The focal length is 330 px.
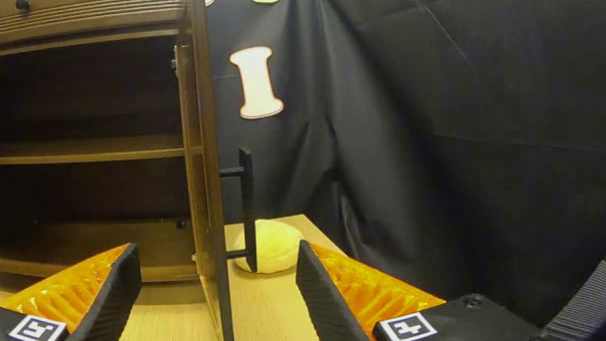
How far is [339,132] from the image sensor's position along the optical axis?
1192 millimetres

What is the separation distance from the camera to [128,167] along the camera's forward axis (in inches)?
31.15

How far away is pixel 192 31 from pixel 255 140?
3.658ft

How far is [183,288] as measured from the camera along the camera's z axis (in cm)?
65.3

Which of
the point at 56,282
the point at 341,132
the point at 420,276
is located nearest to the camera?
the point at 56,282

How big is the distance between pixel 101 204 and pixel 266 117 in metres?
0.772

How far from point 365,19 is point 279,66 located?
46.3cm

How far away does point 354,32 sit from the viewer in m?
1.066

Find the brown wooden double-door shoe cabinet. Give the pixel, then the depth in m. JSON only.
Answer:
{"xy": [55, 15], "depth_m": 0.344}

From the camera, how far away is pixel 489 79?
606mm

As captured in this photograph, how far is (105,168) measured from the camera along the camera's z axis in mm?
768

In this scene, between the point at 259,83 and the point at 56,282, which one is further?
the point at 259,83

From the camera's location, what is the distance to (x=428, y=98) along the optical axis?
2.658ft

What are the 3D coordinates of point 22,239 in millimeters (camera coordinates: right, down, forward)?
(-643, 235, 549)

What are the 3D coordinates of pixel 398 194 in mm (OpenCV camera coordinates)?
(316, 96, 1037)

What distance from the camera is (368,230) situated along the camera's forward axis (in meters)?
1.170

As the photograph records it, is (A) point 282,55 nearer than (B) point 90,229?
No

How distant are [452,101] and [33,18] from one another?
2.981 feet
